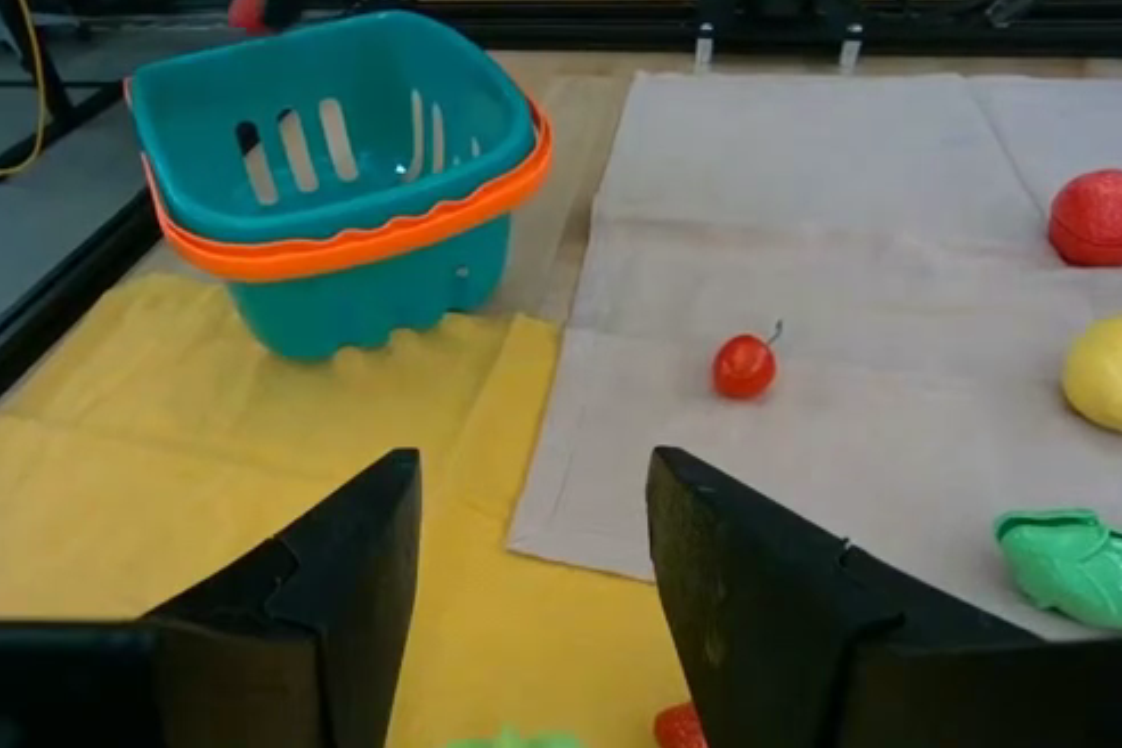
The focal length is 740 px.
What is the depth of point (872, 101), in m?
0.497
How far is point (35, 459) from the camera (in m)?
0.311
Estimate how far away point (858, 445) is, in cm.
27.9
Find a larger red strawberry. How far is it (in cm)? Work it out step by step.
Location: (1111, 206)
Edge pixels: (1110, 169), (1110, 265)
Span in the image = 265 − 169 = 96 px
Actual span ≈ 4.3 cm
Distance = focal length × actual span ÷ span in the image = 740 × 4.3 ÷ 96 = 33.1 cm
